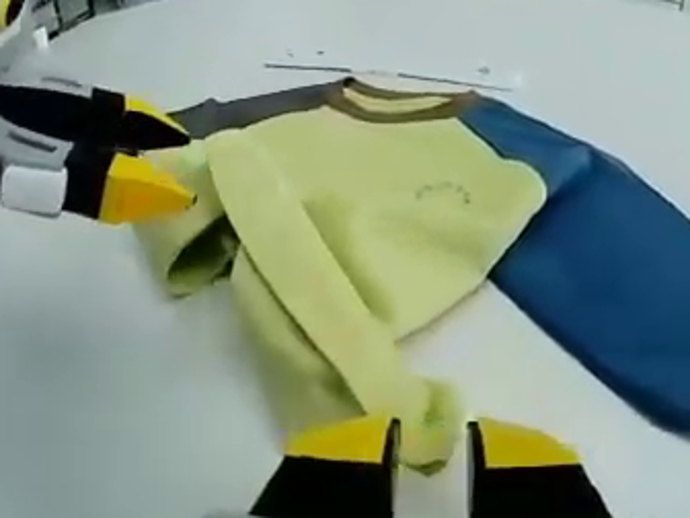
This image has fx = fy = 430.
What's the camera's distance to the surface at (62, 245)? approximately 29 centimeters
Tell me: the surface at (424, 138) or the surface at (111, 126), which is nearer the camera? the surface at (111, 126)
Work out how far the surface at (424, 66) is from the camera's viewpoint. approximately 41 centimeters
Need to know the nearer one: the surface at (202, 395) or the surface at (72, 262). the surface at (202, 395)
From the camera, how far is the surface at (684, 183)? approximately 23 centimeters
Compute the norm of the vector from the surface at (72, 262) to the surface at (62, 245). approximately 3 centimeters
